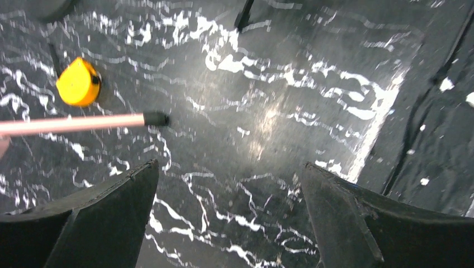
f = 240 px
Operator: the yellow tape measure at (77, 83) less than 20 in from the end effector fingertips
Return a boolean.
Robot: True
